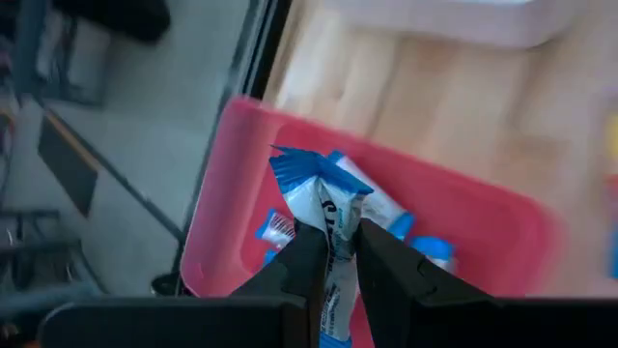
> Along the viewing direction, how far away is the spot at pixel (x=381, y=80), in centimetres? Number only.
26.7
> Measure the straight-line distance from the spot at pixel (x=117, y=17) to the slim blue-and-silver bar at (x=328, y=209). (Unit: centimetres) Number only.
239.6
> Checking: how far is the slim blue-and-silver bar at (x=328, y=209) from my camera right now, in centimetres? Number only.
10.0
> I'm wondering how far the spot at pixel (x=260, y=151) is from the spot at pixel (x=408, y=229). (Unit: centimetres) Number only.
17.1
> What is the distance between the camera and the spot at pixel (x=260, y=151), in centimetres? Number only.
33.0
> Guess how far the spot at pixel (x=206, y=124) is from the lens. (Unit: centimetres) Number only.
177.2
